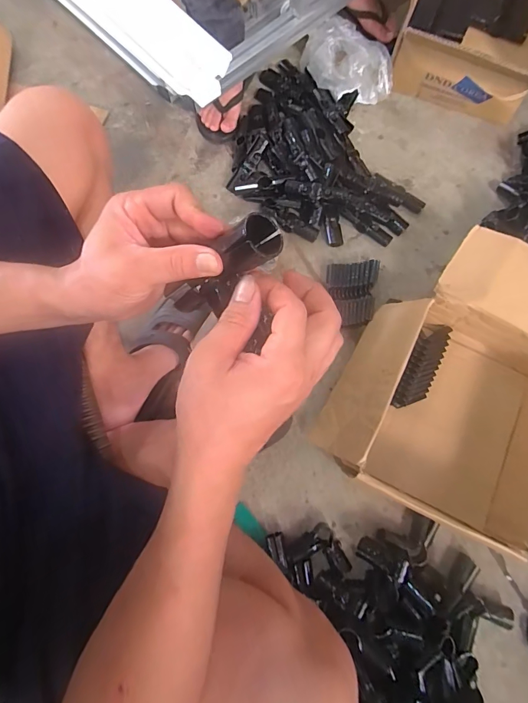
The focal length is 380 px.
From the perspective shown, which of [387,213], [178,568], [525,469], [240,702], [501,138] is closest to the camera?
[178,568]

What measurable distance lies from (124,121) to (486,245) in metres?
0.842

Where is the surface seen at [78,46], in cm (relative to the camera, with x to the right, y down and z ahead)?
(-46.6, -77.4, 91.1)

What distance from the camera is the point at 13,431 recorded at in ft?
1.358

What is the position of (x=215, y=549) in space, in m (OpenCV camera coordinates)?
(-0.031, 0.129, 0.270)

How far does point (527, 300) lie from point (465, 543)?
451mm

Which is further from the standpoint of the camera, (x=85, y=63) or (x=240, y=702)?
(x=85, y=63)

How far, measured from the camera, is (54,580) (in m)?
0.390

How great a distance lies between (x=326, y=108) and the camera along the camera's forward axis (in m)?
0.828

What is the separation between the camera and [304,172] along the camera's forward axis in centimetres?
79.2

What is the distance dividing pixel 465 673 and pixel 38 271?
0.860 m

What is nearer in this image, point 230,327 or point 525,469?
point 230,327

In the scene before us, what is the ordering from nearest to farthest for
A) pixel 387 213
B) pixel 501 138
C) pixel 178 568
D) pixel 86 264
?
pixel 178 568
pixel 86 264
pixel 387 213
pixel 501 138

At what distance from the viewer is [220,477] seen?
262 millimetres

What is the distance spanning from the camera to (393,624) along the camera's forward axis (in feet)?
2.071

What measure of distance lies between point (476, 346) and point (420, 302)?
202 mm

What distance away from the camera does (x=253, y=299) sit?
10.41 inches

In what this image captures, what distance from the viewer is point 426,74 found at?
32.02 inches

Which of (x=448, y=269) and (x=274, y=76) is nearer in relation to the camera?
(x=448, y=269)

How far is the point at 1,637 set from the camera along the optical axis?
37.1 centimetres

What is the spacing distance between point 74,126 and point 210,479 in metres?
0.481

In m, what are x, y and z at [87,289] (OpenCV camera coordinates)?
(-0.131, -0.048, 0.287)

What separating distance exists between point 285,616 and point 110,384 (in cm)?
39.1
